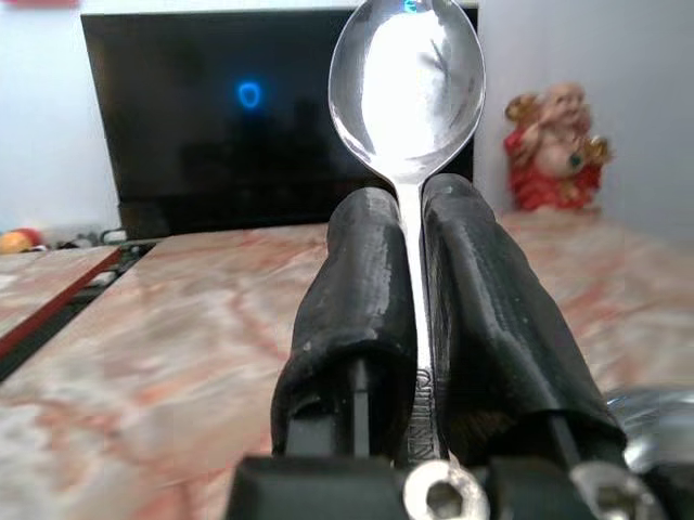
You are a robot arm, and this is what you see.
[INFO] camera range to the spoon located at column 408, row 87: 0.111 metres
[INFO] point column 149, row 271 distance from lens: 0.700 metres
[INFO] distance camera to point column 85, row 451: 0.305 metres
[INFO] point column 297, row 335 observed depth: 0.076 metres
